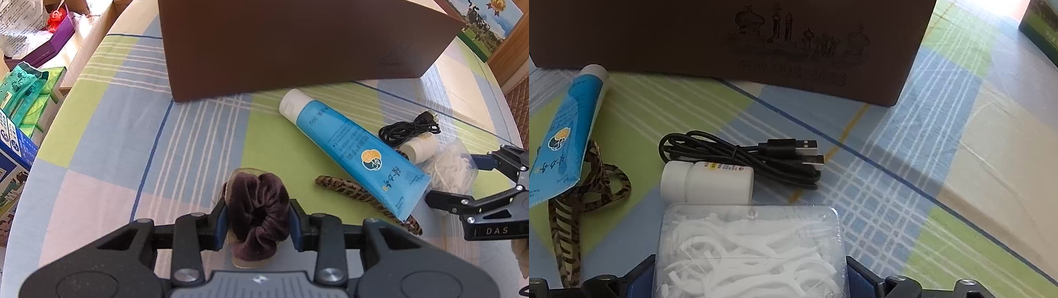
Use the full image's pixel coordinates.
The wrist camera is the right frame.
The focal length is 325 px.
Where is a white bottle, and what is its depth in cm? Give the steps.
Location: (708, 181)
Edges: (660, 182), (753, 183)
Apparent size = √((753 − 660)² + (183 − 182)²) = 93 px
Real size ≈ 5.0 cm
Distance = focal length × real size ÷ apparent size = 325 × 5.0 ÷ 93 = 17.5 cm
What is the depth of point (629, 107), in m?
0.234
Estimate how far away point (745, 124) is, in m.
0.221
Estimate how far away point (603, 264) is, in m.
0.167
